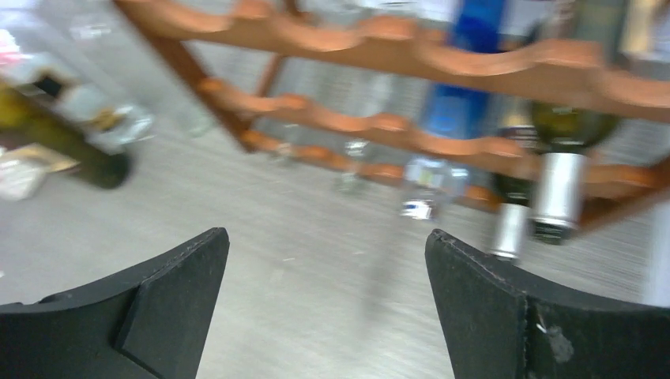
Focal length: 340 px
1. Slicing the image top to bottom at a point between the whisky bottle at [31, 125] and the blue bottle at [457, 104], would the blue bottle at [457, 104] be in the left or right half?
right
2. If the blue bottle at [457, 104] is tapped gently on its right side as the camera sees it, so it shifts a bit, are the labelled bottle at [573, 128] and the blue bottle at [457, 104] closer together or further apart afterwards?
further apart
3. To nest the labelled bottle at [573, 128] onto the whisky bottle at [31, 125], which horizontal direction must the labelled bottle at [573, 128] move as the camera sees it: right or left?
left
